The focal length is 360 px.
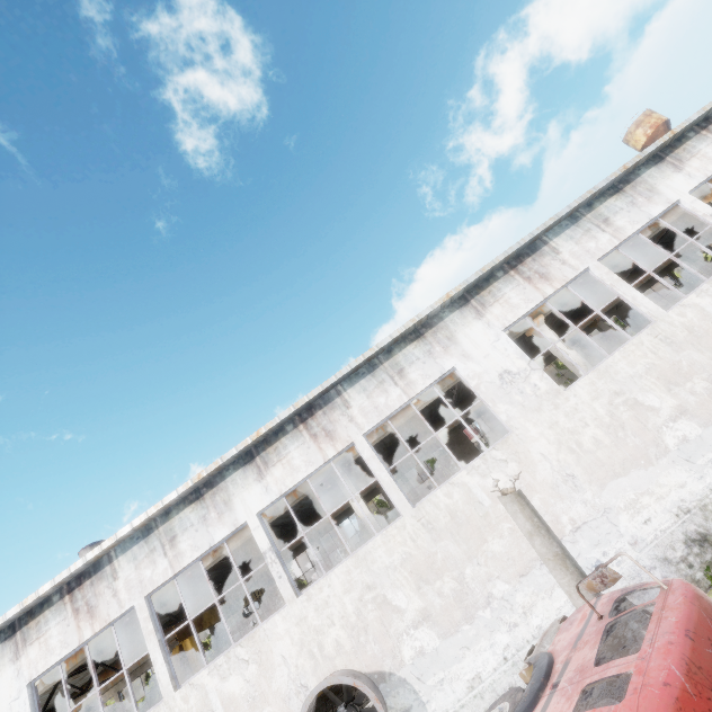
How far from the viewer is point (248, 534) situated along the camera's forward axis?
13830 mm

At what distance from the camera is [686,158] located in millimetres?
12904

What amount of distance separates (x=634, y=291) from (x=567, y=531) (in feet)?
25.4

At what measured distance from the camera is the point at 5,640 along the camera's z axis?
11.3 metres

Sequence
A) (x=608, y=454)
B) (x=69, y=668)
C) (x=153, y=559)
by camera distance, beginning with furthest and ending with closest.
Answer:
(x=69, y=668)
(x=153, y=559)
(x=608, y=454)

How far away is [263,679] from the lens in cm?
957

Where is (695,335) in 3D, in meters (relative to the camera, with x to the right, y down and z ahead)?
(10.09, -0.60, 10.65)

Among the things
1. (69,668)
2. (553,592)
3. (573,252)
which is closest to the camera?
(553,592)

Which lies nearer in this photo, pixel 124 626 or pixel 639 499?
pixel 639 499

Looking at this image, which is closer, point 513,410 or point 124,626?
point 513,410

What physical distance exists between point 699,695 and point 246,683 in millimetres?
10842

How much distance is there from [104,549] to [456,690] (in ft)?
35.6

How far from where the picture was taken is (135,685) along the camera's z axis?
33.4 m

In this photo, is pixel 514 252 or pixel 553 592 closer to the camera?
pixel 553 592

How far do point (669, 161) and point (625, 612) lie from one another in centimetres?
1581

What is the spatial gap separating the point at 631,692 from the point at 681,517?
8.89 m

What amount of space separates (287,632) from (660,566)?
32.0ft

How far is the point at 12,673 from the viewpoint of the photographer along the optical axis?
35.6ft

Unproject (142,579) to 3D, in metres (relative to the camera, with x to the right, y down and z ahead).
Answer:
(-6.59, 6.92, 11.14)

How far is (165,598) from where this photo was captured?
1358 centimetres

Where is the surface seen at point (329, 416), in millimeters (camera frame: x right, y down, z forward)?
(-875, 2012, 11918)

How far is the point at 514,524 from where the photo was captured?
9772 millimetres

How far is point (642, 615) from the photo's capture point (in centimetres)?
424
